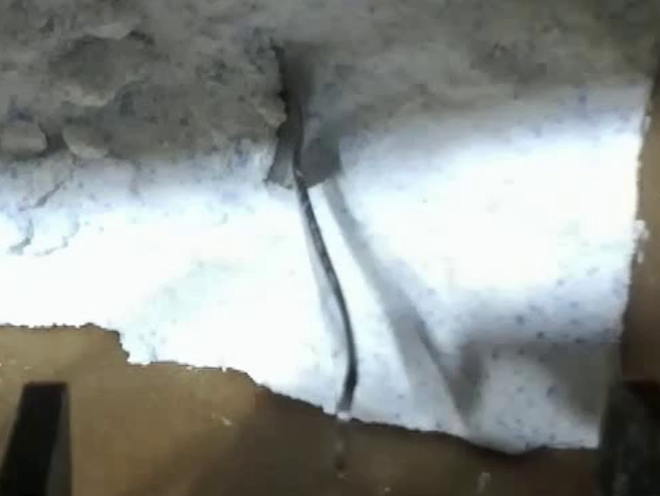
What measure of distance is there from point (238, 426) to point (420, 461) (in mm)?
45

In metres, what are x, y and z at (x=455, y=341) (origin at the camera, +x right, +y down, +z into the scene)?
(0.031, 0.024, 0.262)

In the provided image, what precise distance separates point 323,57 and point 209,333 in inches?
3.17

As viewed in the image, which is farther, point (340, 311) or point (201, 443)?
point (340, 311)

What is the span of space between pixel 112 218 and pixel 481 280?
10.1 cm

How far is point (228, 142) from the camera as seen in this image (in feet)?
0.90

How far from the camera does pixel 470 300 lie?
26.2 centimetres

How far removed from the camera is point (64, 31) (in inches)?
9.90

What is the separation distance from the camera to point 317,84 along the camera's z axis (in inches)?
10.57

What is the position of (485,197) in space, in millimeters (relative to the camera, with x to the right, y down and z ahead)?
(37, -12, 259)

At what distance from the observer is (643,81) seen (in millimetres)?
240

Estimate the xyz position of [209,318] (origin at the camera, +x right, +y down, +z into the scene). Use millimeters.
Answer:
(-34, 20, 277)

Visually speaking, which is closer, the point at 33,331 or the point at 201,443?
the point at 201,443

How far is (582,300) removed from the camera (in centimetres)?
25.7

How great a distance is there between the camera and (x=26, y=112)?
0.854 ft

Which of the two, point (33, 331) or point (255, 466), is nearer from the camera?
point (255, 466)

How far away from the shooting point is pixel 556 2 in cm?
23.7

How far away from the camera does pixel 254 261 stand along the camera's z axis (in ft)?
0.91

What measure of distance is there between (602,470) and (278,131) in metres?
0.14

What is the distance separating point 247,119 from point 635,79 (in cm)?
9.6

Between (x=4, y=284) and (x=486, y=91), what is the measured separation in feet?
0.46
